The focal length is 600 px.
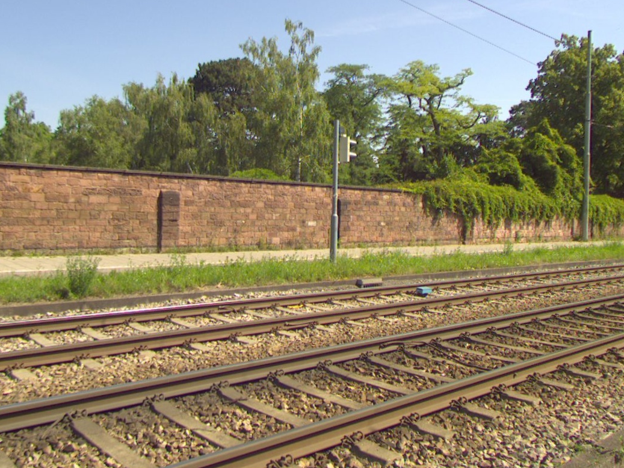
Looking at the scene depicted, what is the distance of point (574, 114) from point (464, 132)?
11668mm

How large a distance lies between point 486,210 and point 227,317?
794 inches

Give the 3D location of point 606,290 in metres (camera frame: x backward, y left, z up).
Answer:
(-13.32, -6.24, -1.15)

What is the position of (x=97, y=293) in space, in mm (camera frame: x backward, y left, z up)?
(-8584, 3165, -842)

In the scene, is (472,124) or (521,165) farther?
(472,124)

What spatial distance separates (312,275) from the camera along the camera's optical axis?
11598mm

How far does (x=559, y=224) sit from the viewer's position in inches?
1319

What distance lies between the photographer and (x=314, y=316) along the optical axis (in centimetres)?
814

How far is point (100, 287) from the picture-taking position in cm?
869

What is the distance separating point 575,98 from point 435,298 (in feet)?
154

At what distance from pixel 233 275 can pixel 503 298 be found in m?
5.04

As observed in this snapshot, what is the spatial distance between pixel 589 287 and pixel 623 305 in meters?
2.89

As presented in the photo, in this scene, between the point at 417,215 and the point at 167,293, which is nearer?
the point at 167,293

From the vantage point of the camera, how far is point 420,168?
49.5 metres

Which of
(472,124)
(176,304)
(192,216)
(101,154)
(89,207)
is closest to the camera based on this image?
(176,304)

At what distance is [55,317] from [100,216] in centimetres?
718

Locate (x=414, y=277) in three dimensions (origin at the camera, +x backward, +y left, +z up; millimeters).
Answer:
(-13537, -2261, -917)

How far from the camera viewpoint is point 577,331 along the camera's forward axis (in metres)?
8.38

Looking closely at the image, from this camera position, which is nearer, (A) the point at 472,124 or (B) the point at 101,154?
(A) the point at 472,124

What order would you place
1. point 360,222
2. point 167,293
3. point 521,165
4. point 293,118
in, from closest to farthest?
1. point 167,293
2. point 360,222
3. point 521,165
4. point 293,118

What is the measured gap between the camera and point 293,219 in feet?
62.3

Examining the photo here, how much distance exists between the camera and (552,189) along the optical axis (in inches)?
1274

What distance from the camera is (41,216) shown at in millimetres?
13413
